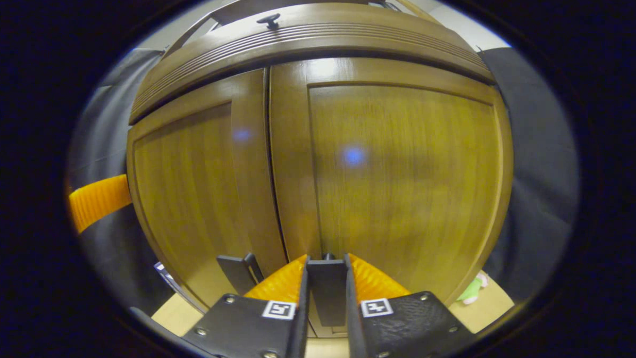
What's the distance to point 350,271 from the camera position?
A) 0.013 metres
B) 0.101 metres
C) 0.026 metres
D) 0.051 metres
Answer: B
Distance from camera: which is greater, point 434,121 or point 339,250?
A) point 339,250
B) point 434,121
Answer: A
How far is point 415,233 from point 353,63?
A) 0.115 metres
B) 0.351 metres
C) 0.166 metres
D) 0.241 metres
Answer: C
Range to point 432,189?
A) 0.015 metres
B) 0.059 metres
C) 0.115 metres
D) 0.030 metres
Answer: C
